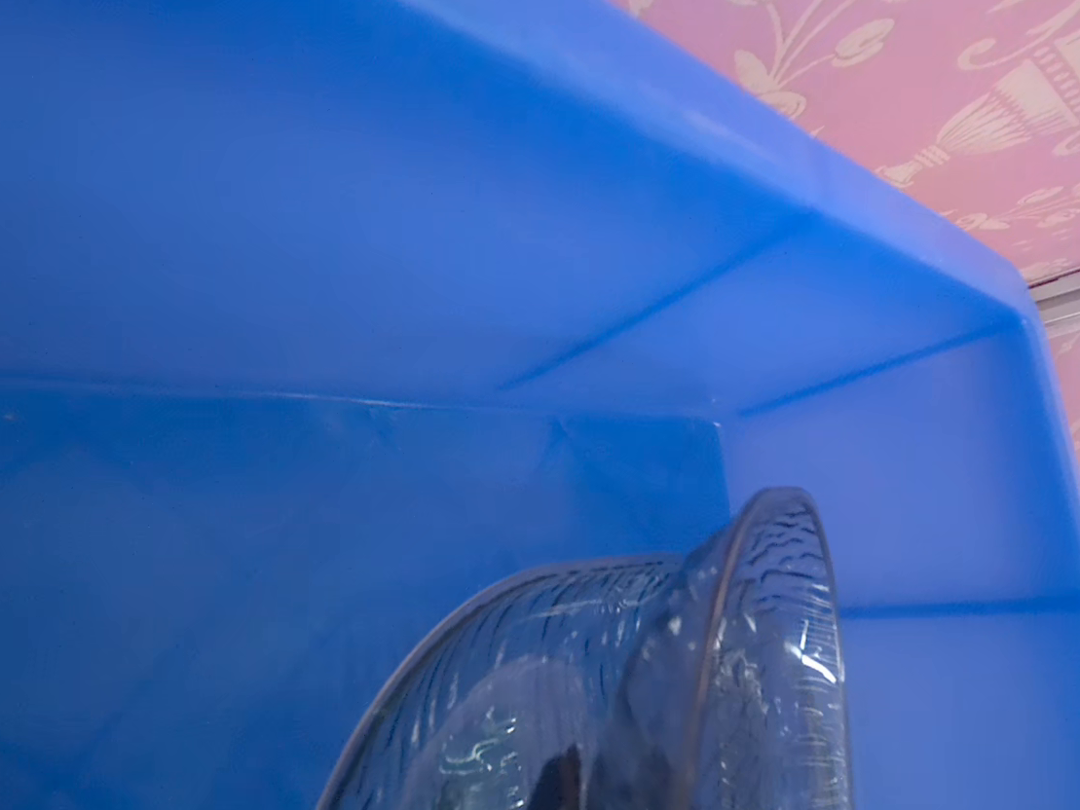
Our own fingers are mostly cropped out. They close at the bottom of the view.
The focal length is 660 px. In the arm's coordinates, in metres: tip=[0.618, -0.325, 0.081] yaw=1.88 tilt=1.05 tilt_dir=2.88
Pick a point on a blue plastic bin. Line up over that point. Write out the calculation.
Blue plastic bin: at (26, 473)
Going straight down, the gripper lands at: (437, 753)
Error right in the image ≈ -0.072 m
Error up in the image ≈ 0.040 m
Image right, in the arm's axes = (cos(yaw), sin(yaw)) = (cos(1.88), sin(1.88)) = (-0.304, 0.953)
Image up, in the arm's axes = (-sin(yaw), cos(yaw)) = (-0.953, -0.304)
Move = error right × image right + error up × image up = -0.072 × (-0.304, 0.953) + 0.040 × (-0.953, -0.304) = (-0.016, -0.081) m
New position = tip + move = (0.618, -0.325) + (-0.016, -0.081) = (0.602, -0.406) m
Distance to move = √((-0.016)² + (-0.081)²) = 0.083 m
Lined up before the move (within 0.02 m)? 0.083 ≥ 0.02, so no
